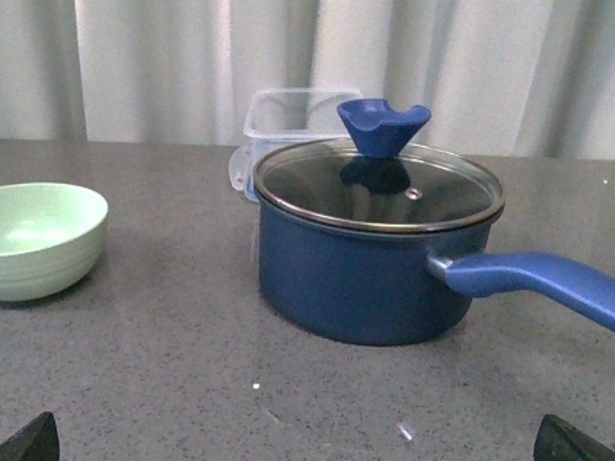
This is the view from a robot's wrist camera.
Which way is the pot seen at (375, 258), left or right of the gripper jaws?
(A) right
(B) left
A
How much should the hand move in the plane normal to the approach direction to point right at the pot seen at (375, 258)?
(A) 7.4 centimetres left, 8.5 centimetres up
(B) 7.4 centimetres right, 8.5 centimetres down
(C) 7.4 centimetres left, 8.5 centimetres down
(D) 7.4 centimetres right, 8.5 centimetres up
B
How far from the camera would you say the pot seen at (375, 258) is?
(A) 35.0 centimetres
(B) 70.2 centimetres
A
